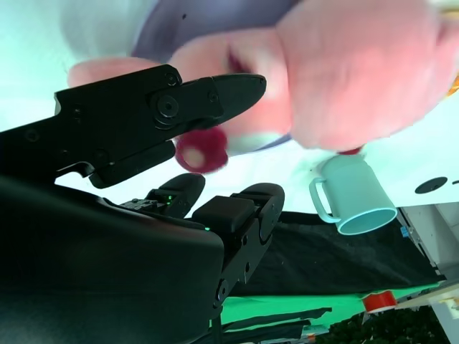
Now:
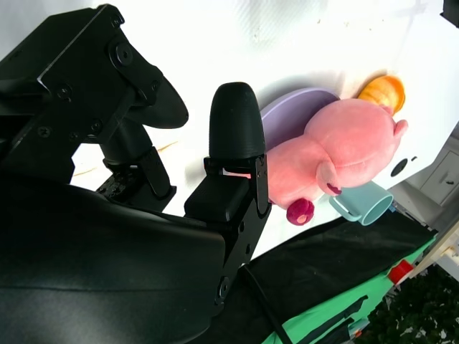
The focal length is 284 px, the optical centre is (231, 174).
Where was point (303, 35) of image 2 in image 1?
out of view
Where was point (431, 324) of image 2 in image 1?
out of view
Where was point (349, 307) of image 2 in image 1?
[308, 311]
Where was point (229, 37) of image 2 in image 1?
out of view
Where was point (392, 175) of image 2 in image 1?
[417, 191]
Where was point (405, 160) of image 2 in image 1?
[444, 179]
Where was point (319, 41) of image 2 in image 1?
out of view
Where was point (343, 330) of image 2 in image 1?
[297, 327]
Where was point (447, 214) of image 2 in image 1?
out of view
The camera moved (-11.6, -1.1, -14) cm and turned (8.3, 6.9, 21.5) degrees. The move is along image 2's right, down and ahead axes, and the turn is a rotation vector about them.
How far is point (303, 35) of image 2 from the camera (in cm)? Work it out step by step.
Match in image 1: out of view, so can't triangulate
Estimated depth: about 31.9 cm
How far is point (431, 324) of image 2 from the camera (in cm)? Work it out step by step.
Match in image 1: out of view, so can't triangulate
Estimated depth: about 323.9 cm
